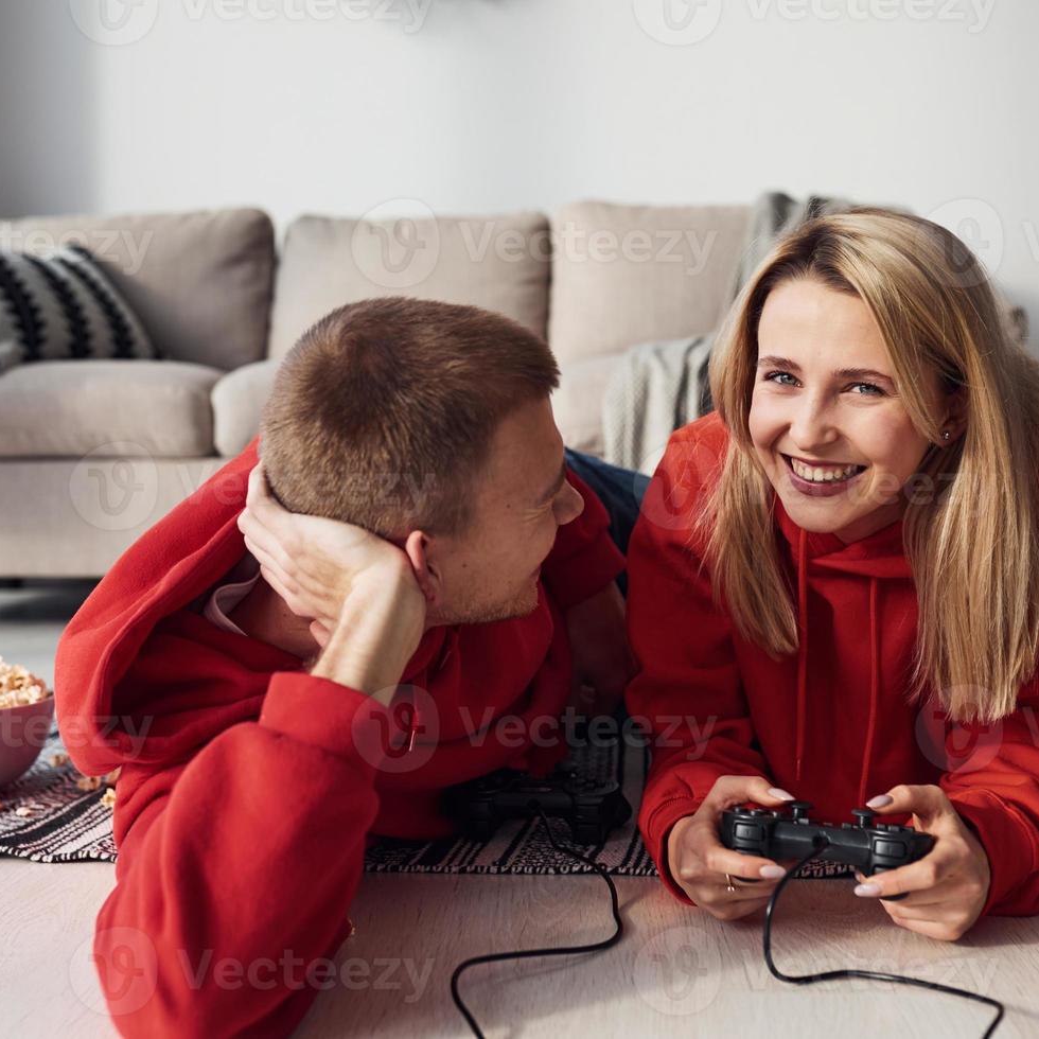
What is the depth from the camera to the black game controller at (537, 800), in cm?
126.0
